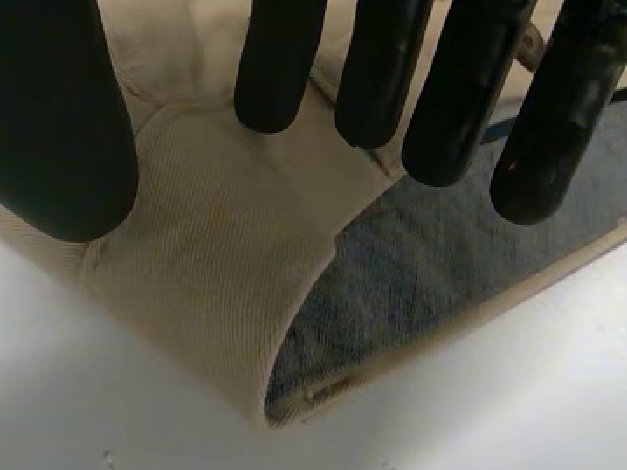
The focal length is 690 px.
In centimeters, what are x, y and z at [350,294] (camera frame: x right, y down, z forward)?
(0.8, 1.3, 15.2)

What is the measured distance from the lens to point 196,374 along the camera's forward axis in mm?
131

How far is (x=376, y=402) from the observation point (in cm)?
14.2

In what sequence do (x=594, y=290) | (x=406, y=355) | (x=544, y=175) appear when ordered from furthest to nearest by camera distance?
(x=594, y=290)
(x=406, y=355)
(x=544, y=175)

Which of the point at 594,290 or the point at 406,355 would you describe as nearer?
the point at 406,355

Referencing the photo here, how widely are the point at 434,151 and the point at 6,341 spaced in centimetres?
8.6

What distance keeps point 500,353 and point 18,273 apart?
10.7 cm

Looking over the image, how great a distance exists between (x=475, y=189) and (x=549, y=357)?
0.158 ft

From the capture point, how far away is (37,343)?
126mm

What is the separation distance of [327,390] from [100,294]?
0.049 metres

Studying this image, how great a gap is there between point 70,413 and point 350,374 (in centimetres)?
5.5

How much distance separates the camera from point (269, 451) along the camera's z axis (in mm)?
129

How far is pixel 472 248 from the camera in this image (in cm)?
17.3

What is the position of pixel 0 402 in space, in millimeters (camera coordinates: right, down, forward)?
(-54, 29, 119)

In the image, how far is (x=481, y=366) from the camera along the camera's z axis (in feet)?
0.515

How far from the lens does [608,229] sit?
20.1 cm

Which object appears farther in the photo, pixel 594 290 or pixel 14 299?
pixel 594 290

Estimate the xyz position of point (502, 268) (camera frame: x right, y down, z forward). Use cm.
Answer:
(4.8, 0.8, 17.4)

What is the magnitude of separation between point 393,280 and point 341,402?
33 millimetres

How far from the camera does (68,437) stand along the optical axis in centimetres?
11.9

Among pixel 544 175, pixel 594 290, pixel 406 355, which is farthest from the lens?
pixel 594 290

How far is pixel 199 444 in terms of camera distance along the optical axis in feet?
0.412
